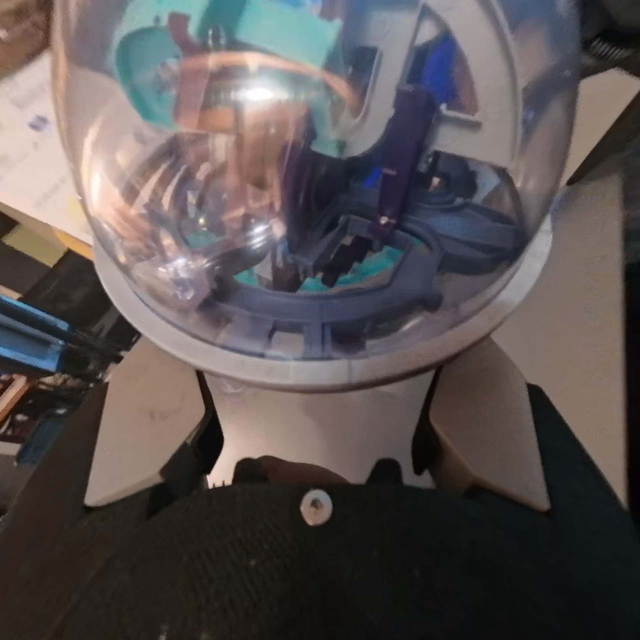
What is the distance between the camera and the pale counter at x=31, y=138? Roughly 403 millimetres.
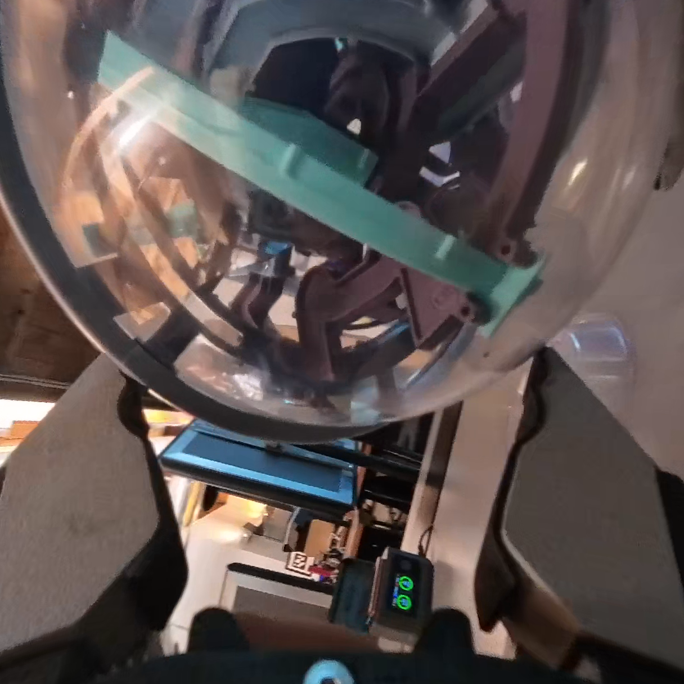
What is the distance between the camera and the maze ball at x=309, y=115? Roughly 93 millimetres.
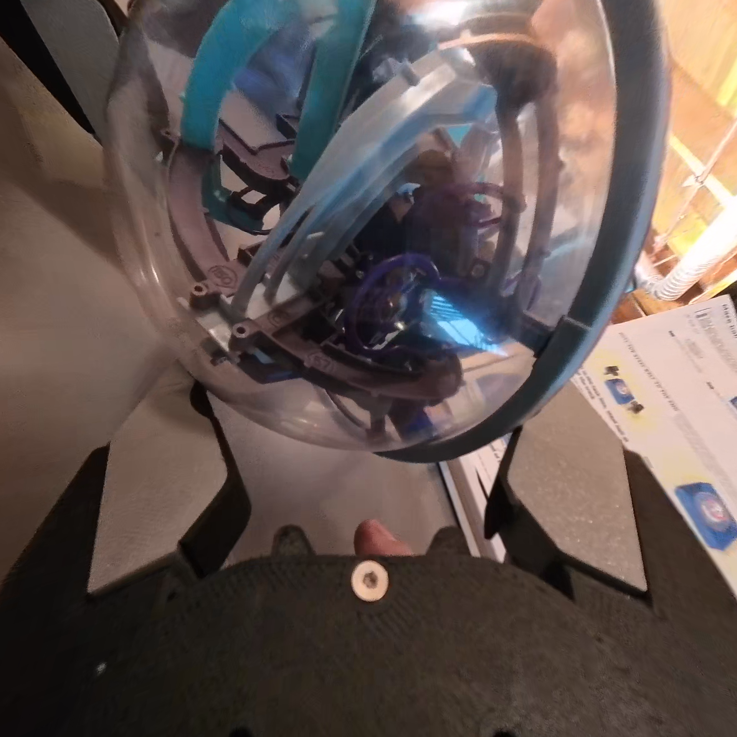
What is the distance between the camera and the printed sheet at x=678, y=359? Roughly 376 millimetres.
